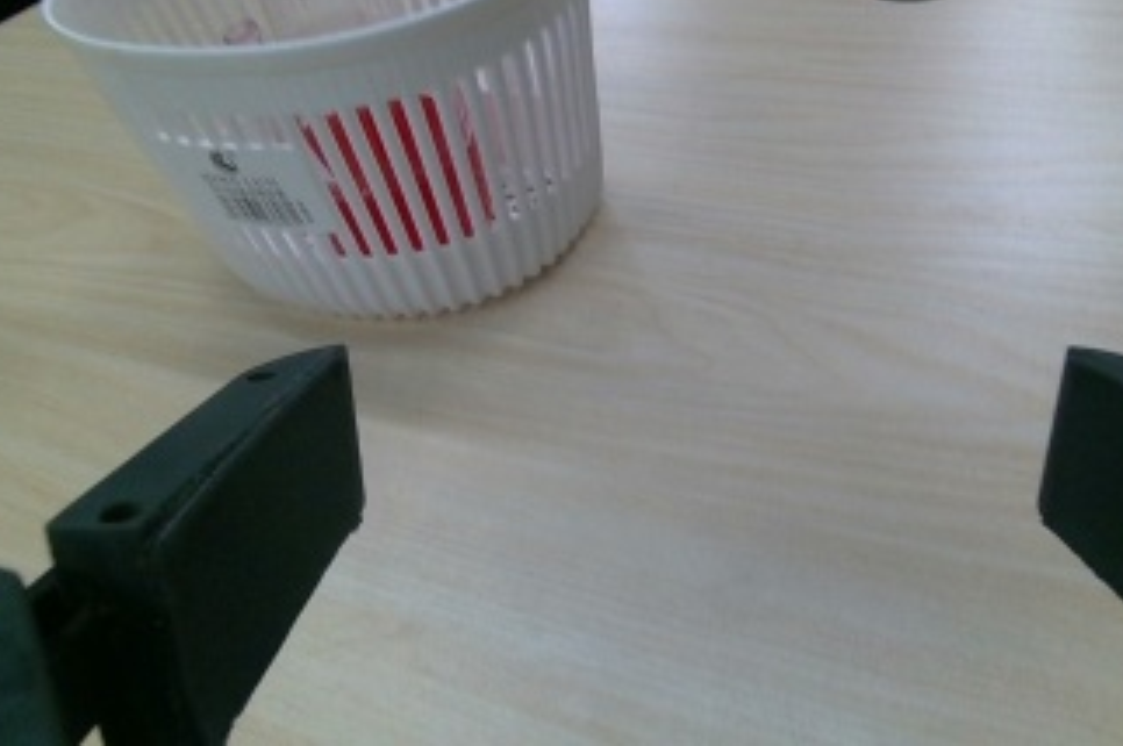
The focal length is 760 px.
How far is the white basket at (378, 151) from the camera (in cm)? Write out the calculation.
Real span ≈ 13.7 cm
Opposite edges: (120, 113), (598, 113)
Apparent span = 598 - 120 = 478 px
Distance from the camera = focal length * real span / apparent span = 760 * 13.7 / 478 = 21.8 cm
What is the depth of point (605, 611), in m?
0.181
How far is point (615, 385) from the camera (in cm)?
22.8
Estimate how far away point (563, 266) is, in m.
0.267
